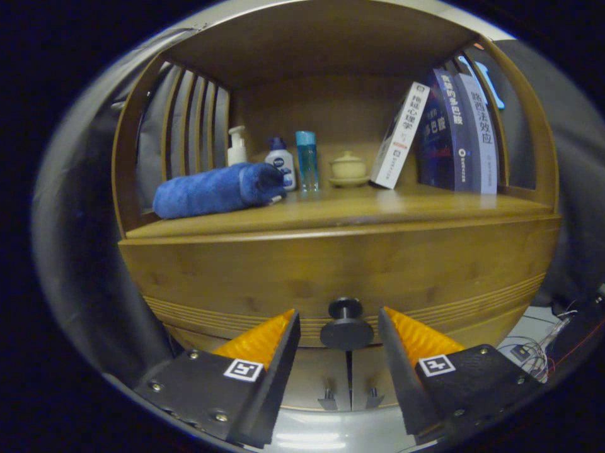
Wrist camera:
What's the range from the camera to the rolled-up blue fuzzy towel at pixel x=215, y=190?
It's roughly 22.3 centimetres from the lens.
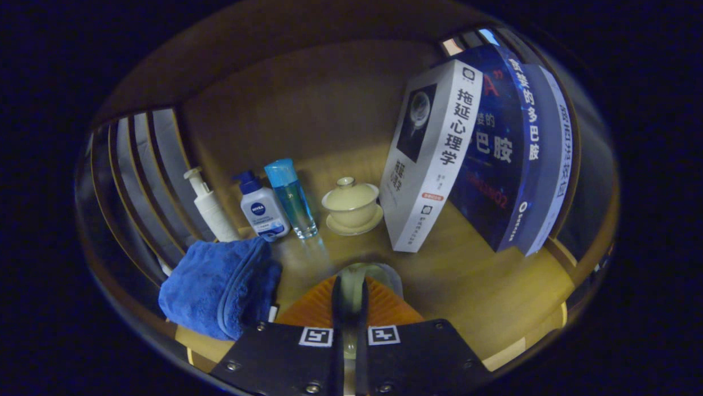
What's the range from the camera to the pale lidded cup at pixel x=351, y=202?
It's roughly 24.5 centimetres from the lens.
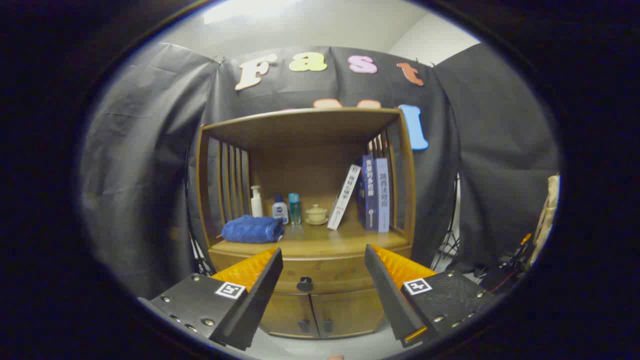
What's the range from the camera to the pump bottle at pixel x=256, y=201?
It's roughly 62.1 centimetres from the lens.
